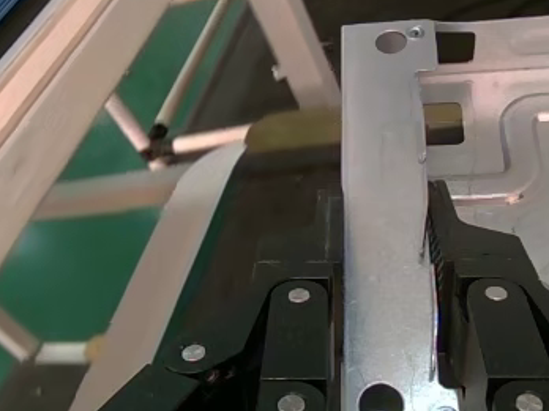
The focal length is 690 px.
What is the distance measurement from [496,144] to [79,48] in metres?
0.198

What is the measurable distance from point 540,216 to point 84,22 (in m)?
0.225

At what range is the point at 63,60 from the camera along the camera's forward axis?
308mm

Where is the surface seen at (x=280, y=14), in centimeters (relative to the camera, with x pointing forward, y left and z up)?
(52.1, -0.5, 14.4)

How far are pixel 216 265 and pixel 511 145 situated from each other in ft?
0.918

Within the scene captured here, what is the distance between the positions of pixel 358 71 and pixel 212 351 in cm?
10.3

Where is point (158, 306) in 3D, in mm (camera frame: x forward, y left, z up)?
(469, 76, -67)

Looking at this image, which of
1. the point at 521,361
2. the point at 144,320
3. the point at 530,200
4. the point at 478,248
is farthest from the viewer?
the point at 144,320

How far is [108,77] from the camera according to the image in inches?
13.00

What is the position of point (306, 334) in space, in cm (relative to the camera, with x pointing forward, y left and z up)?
(11.2, -0.6, -2.1)

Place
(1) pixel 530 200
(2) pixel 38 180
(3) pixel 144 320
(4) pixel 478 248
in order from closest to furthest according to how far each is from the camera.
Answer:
(4) pixel 478 248 → (1) pixel 530 200 → (2) pixel 38 180 → (3) pixel 144 320

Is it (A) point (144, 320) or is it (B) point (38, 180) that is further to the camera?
(A) point (144, 320)

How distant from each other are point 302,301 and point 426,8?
4.141 ft

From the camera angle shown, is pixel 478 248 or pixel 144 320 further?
pixel 144 320

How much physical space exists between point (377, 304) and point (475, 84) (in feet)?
0.305

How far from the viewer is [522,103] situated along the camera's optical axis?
0.661ft

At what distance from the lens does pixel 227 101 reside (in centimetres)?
134.3

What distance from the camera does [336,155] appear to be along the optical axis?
0.452 meters

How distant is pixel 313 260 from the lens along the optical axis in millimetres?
137

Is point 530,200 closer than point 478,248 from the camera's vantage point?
No

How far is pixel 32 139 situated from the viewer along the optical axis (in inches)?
11.15

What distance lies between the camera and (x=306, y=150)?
467 millimetres

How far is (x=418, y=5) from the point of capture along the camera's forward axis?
4.288 feet
